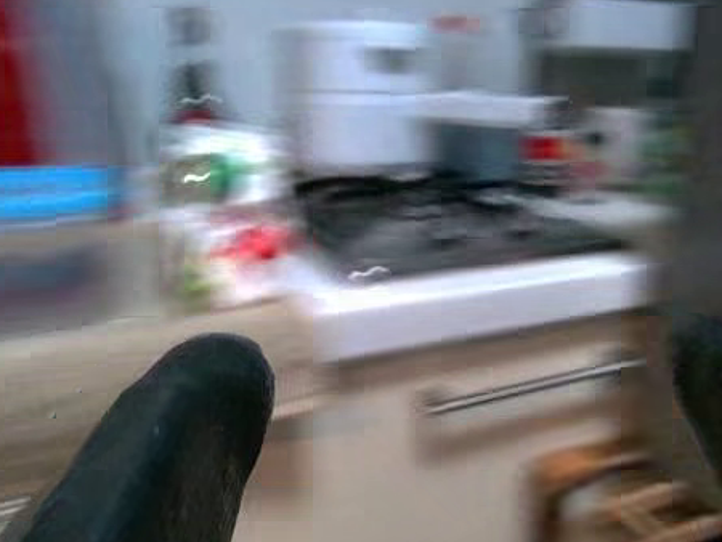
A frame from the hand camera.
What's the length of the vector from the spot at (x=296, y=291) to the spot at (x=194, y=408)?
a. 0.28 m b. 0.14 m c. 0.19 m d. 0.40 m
d
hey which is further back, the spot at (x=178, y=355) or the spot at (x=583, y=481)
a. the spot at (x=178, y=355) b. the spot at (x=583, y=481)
b
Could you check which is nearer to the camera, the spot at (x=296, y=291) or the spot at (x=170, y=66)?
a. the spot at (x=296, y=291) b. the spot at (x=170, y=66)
a
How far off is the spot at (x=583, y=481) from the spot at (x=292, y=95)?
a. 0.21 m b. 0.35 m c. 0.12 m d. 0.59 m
d
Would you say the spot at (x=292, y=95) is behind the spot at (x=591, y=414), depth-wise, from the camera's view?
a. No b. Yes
b
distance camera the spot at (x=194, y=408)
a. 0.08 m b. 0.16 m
a
